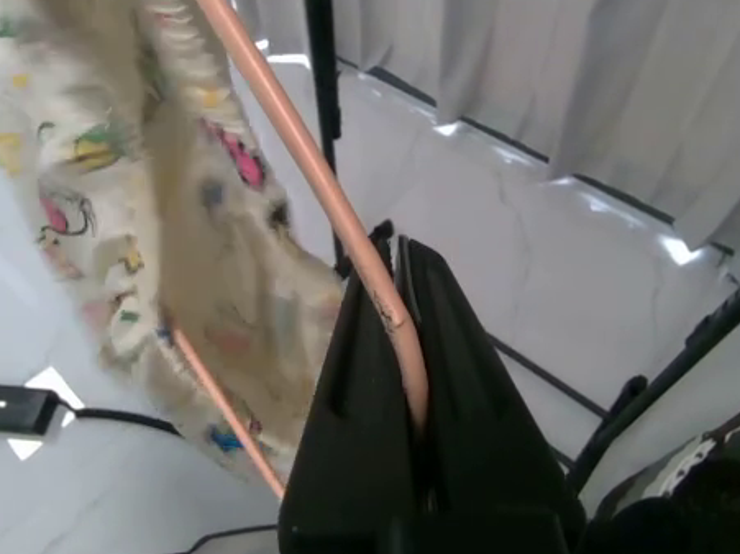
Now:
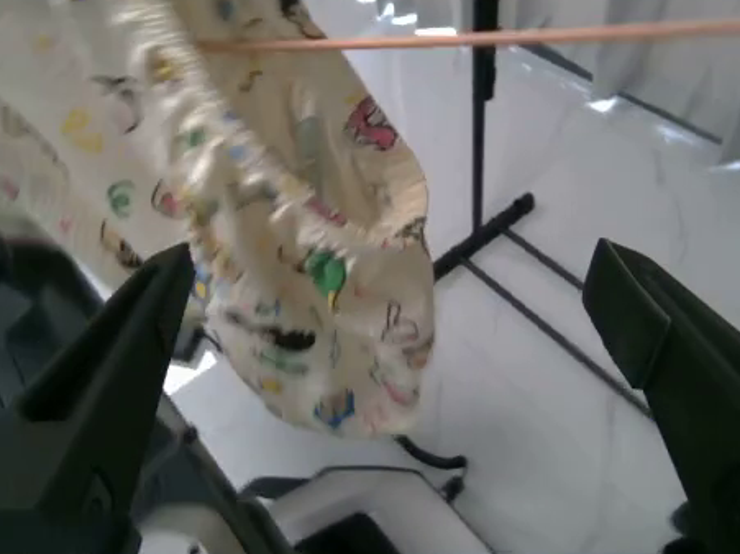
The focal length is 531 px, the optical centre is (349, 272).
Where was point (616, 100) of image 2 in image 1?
[458, 124]
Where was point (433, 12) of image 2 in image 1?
[282, 39]
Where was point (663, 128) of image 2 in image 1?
[500, 150]
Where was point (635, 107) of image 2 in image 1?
[475, 130]
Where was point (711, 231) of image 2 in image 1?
[548, 243]
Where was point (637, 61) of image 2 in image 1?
[473, 88]
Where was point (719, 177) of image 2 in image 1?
[550, 193]
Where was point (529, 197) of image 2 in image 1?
[388, 224]
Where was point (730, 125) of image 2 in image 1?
[555, 145]
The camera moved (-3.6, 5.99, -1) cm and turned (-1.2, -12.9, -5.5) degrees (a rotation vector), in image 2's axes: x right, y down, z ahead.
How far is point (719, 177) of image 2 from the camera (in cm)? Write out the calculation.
In image 1: (550, 193)
Lens distortion: too large to triangulate
Depth ≈ 136.1 cm
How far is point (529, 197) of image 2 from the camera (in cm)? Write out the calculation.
In image 1: (388, 224)
Lens distortion: small
With the camera's turn undone = (388, 224) rotated by (1.2, 12.9, 5.5) degrees = (518, 220)
Shift in y = 220 - 197 = 23 px
Pixels from centre = 220 - 272 = -52 px
Depth = (focal length * move down - pixels from centre * move ahead) / shift = (531 * 5.99 - (-52) * (-1)) / 23 = (3180.69 - 52) / 23 = 3128.69 / 23 = 136.0 cm
